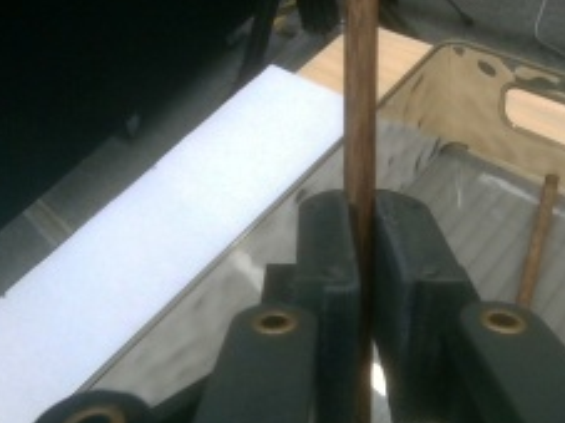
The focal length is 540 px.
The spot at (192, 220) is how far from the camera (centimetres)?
34.8
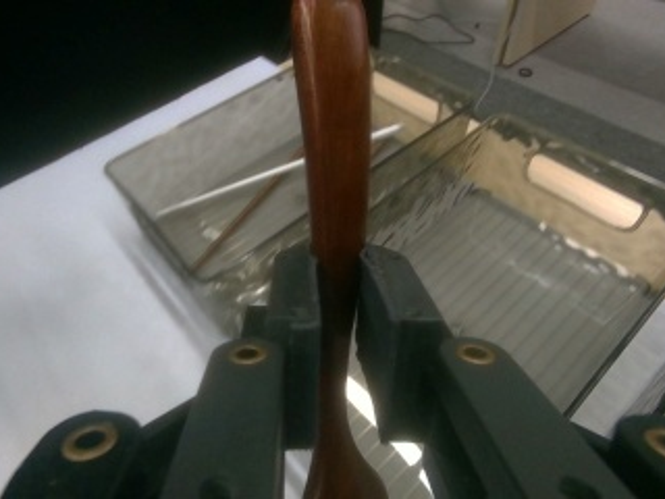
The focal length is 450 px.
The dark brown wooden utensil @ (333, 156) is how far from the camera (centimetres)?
8.3
